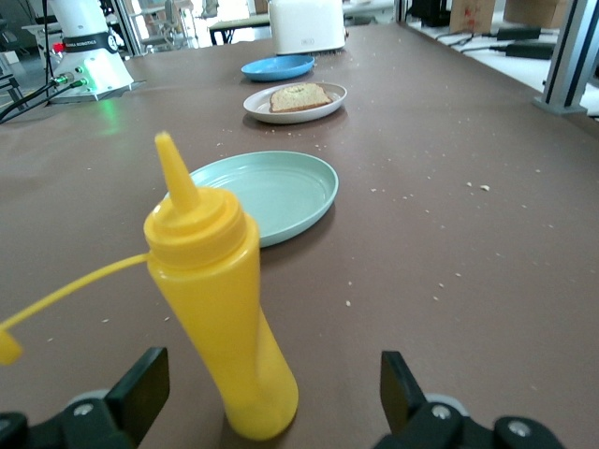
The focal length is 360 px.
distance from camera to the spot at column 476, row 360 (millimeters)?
235 millimeters.

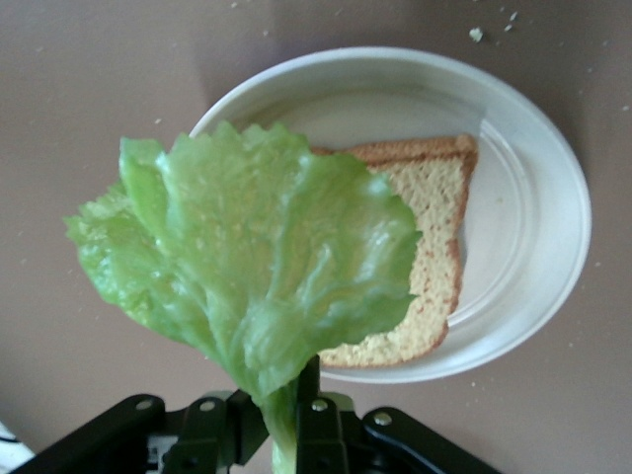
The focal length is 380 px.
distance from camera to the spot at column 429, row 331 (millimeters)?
221 millimeters.

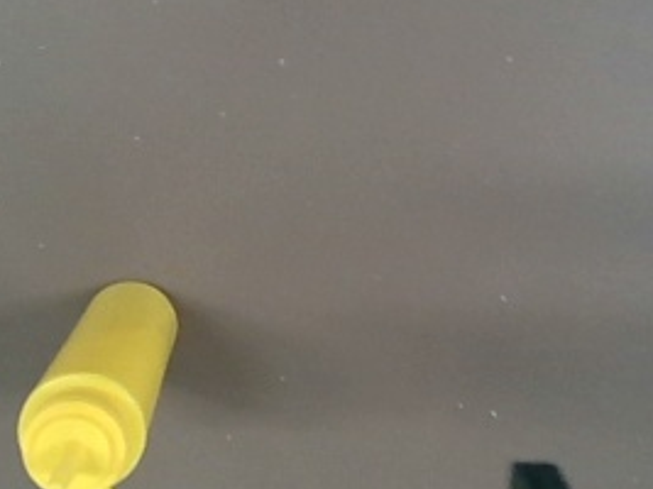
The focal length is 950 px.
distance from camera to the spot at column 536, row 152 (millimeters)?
479 millimeters.

